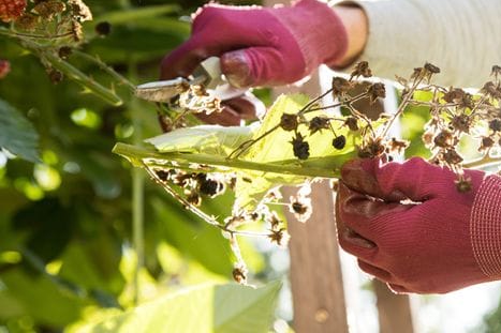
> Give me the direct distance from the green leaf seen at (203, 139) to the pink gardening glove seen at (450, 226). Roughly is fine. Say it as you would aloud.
nineteen centimetres
